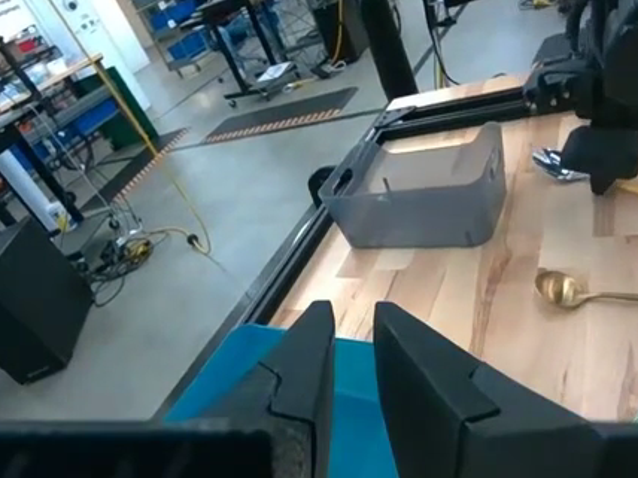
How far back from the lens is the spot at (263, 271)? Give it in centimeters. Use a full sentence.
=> From the viewpoint of this photo, the spot at (263, 271) is 228.9 centimeters away.
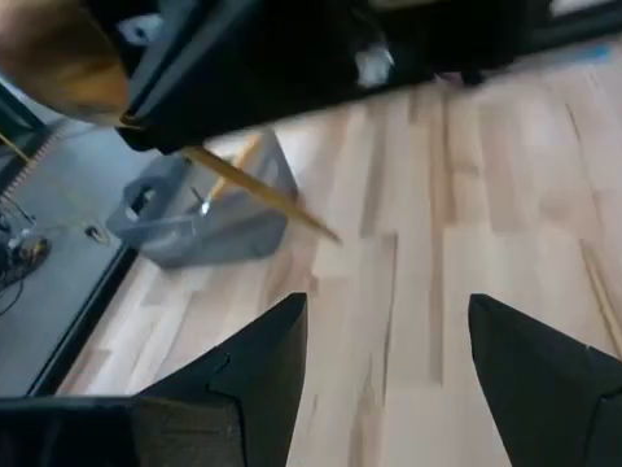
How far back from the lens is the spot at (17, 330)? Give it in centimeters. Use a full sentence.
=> From the viewpoint of this photo, the spot at (17, 330) is 219.0 centimeters away.
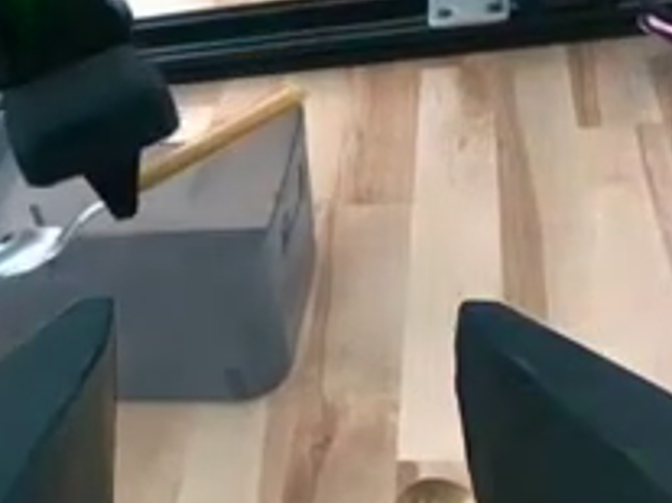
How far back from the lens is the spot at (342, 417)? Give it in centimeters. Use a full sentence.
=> From the viewpoint of this photo, the spot at (342, 417) is 45.7 centimeters away.
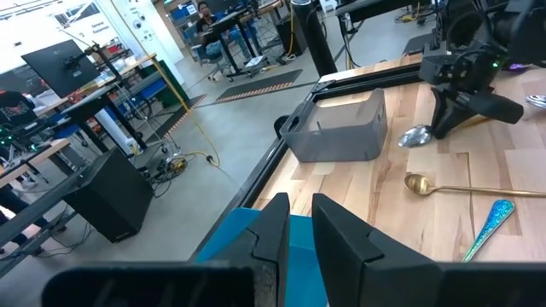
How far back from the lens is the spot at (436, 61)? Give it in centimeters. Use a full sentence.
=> From the viewpoint of this photo, the spot at (436, 61) is 43.2 centimeters away.
